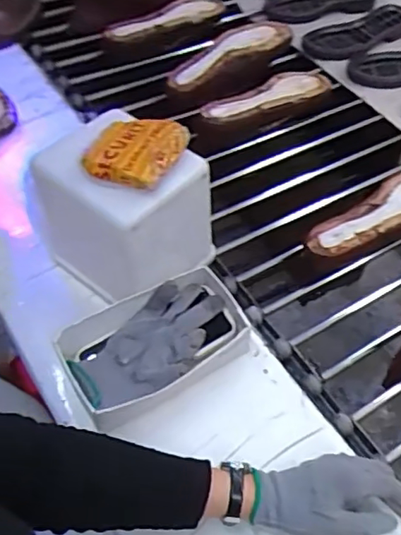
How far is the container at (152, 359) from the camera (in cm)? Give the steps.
Edges: (73, 383), (232, 298)
Physical size ~ 19.8 cm
Apparent size = sqrt((232 - 73)**2 + (383 - 298)**2) = 180 px
Focal length ~ 570 px
Depth = focal length * physical size / apparent size = 570 * 19.8 / 180 = 62.7 cm
